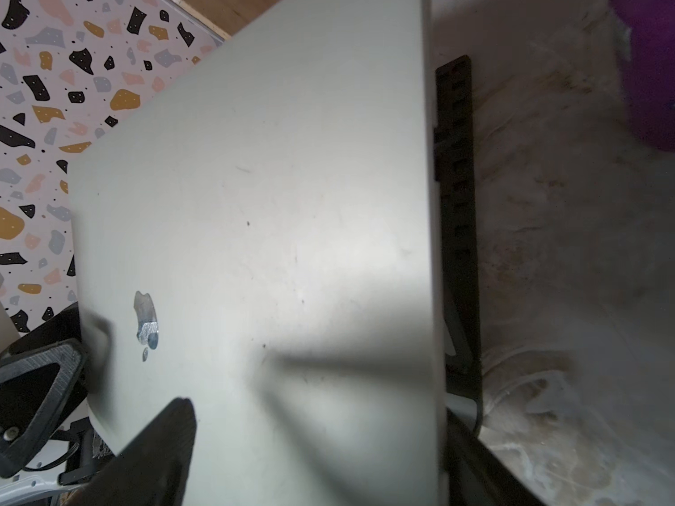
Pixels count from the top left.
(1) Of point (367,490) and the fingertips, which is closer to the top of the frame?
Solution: The fingertips.
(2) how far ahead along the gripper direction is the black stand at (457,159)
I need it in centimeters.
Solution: Approximately 17.5cm.
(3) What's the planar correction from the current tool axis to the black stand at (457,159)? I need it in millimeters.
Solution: Right by 116mm, up by 36mm.
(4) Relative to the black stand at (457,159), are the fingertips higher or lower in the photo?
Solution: Lower.
